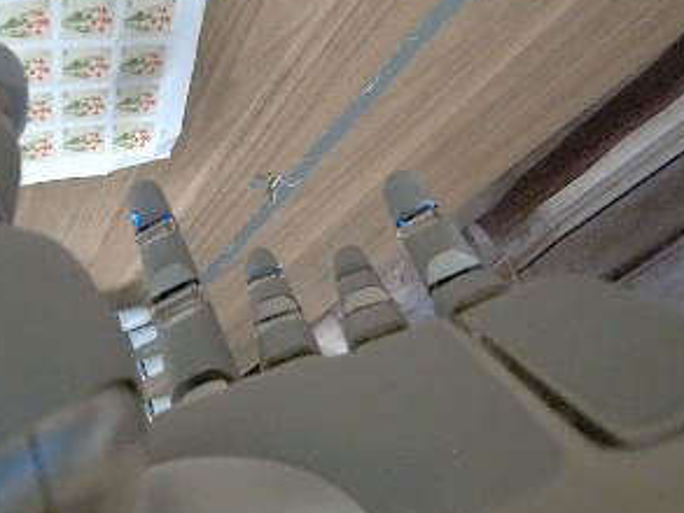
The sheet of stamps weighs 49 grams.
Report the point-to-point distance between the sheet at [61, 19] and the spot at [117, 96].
Roughly 4.6 cm.

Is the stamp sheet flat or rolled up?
Lying flat

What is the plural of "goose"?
The plural of "goose" is "geese".

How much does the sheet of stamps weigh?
The sheet of stamps weighs 49 grams.

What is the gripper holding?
Nothing that can be seen

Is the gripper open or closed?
The gripper is open, with its fingers extended.

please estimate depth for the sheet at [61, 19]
It's roughly 17.0 cm from the lens.

